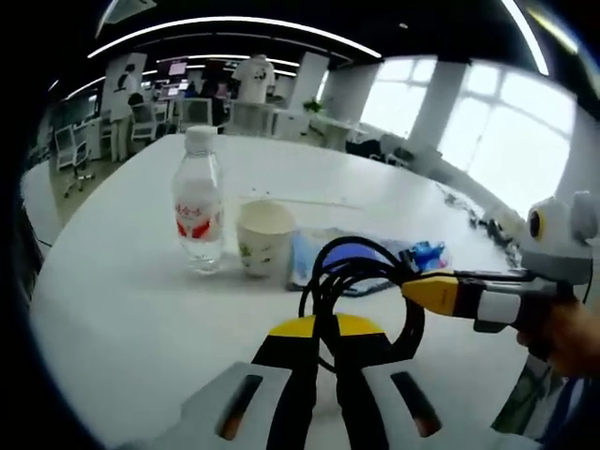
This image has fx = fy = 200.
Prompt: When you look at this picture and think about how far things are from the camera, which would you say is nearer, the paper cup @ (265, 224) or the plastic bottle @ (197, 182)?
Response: Closer: the plastic bottle

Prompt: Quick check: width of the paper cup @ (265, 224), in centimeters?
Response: Best guess: 6.2 cm.

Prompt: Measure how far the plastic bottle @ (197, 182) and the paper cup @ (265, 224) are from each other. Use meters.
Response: The distance is about 0.090 m.

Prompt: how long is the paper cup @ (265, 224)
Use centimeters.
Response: Maybe 9.7 cm.

